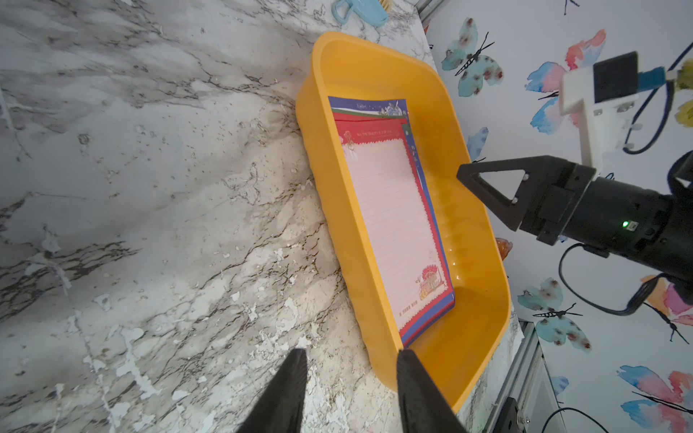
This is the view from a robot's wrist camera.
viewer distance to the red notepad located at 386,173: 32.0 centimeters
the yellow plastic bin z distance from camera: 30.3 centimeters
